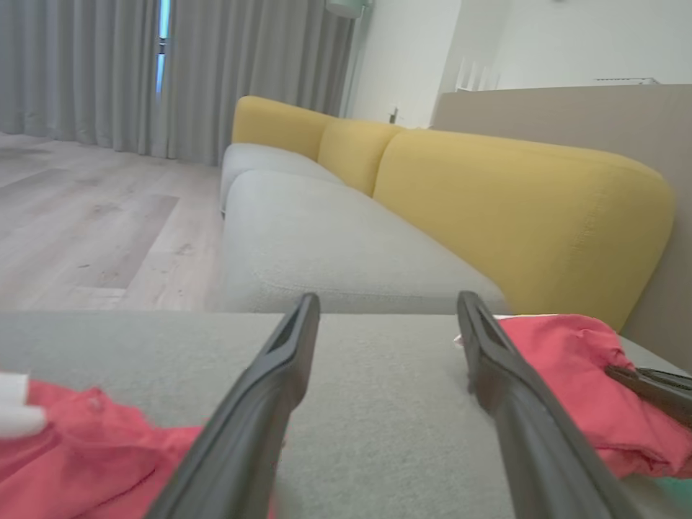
### Next: the point at (20, 499) or the point at (188, 145), which is closer to the camera? Tell me briefly.
The point at (20, 499) is closest.

### Say which is more distant from the camera: the point at (131, 39) or the point at (42, 432). Tell me briefly.
The point at (131, 39) is the more distant one.

### The point at (131, 39) from the point at (14, 482), distance? Tell me briefly.
I'd say 141.5 inches.

### Next: the point at (119, 71) or the point at (14, 482), which is closer to the camera? Tell me briefly.
The point at (14, 482), it seems.

